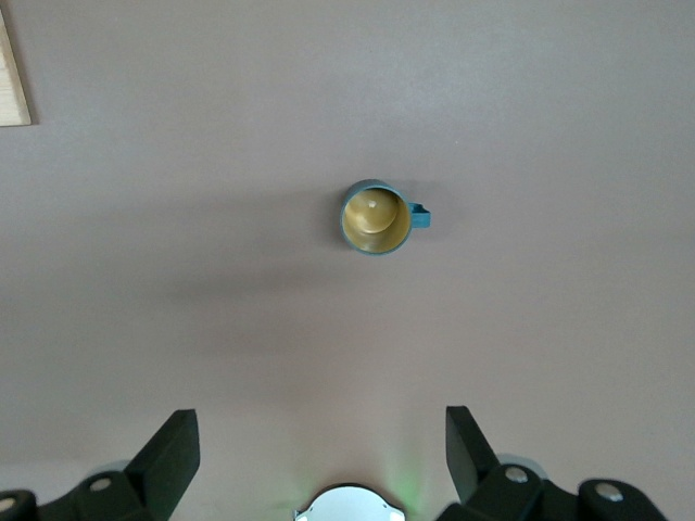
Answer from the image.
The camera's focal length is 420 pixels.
<question>In gripper coordinates, how is the cup offset from the fingertips? Don't use digits.</question>
<answer>Five centimetres right, seven centimetres up and forty-one centimetres forward</answer>
